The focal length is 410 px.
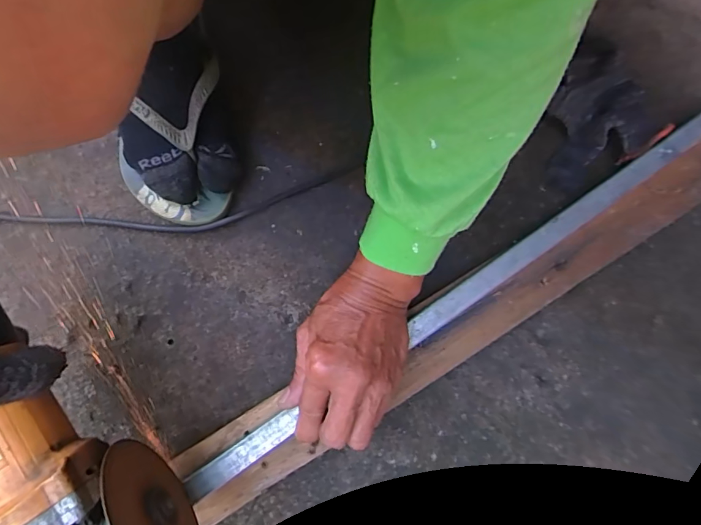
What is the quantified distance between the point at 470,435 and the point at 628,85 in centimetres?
37.8

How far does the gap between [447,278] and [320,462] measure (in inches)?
7.86

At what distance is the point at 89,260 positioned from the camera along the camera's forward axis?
38.7 centimetres

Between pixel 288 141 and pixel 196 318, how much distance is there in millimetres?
197

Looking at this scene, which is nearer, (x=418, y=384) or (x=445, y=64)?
(x=445, y=64)

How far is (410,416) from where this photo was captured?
0.37 m

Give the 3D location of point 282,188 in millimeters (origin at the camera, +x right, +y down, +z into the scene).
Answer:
(-67, -72, 401)

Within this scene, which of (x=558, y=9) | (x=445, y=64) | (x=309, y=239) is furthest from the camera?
(x=309, y=239)

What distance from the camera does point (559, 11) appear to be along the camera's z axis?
180 mm

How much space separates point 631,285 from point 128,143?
1.602ft

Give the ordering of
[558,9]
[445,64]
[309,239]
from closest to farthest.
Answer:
[558,9]
[445,64]
[309,239]

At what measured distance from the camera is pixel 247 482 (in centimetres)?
33.9

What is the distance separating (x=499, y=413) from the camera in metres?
0.37

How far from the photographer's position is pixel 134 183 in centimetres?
38.4

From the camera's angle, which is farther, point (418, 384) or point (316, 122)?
point (316, 122)

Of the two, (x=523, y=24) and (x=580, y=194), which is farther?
(x=580, y=194)

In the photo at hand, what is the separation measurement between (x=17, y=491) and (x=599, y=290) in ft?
1.51

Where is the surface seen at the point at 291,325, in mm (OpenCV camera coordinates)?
(-55, 58, 383)

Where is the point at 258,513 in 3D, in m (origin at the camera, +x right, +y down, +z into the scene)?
(-0.078, 0.211, 0.351)

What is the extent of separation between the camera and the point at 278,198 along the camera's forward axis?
40.0 cm

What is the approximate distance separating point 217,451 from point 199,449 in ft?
0.05

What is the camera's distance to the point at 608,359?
1.259 feet

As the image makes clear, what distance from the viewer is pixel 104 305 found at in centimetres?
37.9
